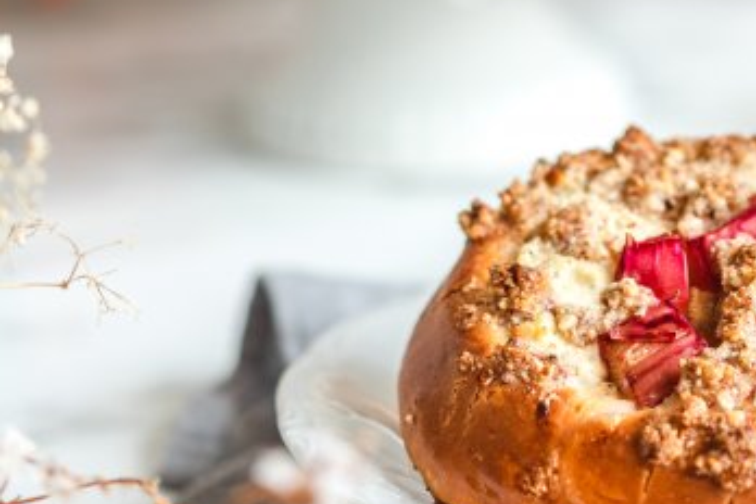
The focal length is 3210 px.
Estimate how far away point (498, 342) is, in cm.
60.9
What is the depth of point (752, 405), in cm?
58.1
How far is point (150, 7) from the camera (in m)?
1.199
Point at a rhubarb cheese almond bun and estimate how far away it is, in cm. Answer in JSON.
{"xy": [700, 350], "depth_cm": 59.5}
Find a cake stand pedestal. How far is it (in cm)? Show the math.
Position in the image: (437, 74)
Edges: (250, 87), (615, 70)
Size in pixels = √((615 - 250)² + (87 - 70)²) = 365 px
Physical size ≈ 11.0 cm
Distance from the camera = focal length · physical size / size in pixels = 3210 · 11.0 / 365 = 96.7 cm
